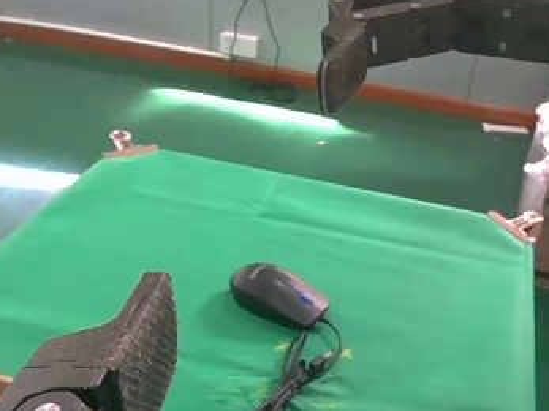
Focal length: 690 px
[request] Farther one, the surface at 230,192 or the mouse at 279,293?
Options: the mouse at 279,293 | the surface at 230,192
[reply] the surface at 230,192
